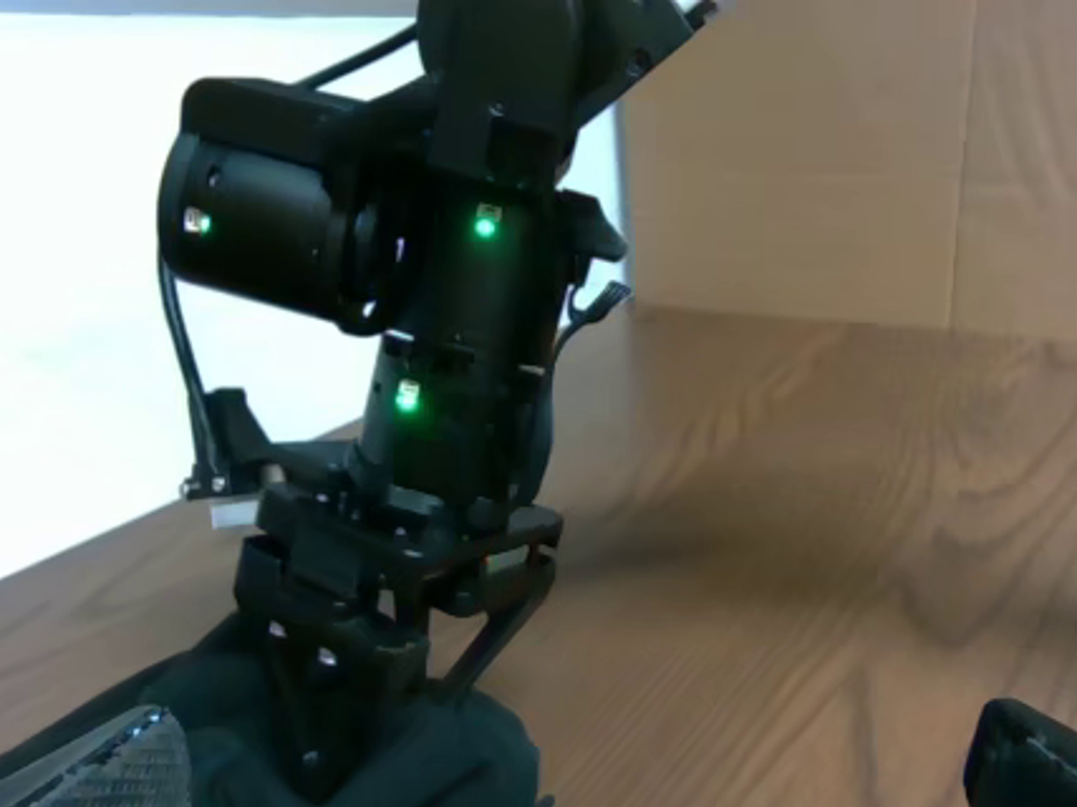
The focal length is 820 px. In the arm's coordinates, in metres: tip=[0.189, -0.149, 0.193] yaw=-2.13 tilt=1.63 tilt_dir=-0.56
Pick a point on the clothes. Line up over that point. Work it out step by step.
Clothes: at (467, 767)
Spot straight below the gripper: below the image
Error right in the image ≈ -0.049 m
Error up in the image ≈ 0.166 m
Image right, in the arm's axes = (cos(yaw), sin(yaw)) = (cos(-2.13), sin(-2.13)) = (-0.531, -0.848)
Image up, in the arm's axes = (-sin(yaw), cos(yaw)) = (0.848, -0.531)
Move = error right * image right + error up * image up = -0.049 * (-0.531, -0.848) + 0.166 * (0.848, -0.531) = (0.167, -0.047) m
New position = tip + move = (0.189, -0.149) + (0.167, -0.047) = (0.356, -0.196) m
Length of the move = sqrt(0.167^2 + (-0.047)^2) = 0.173 m
Already lined up (within 0.02 m)? 0.173 >= 0.02, so no
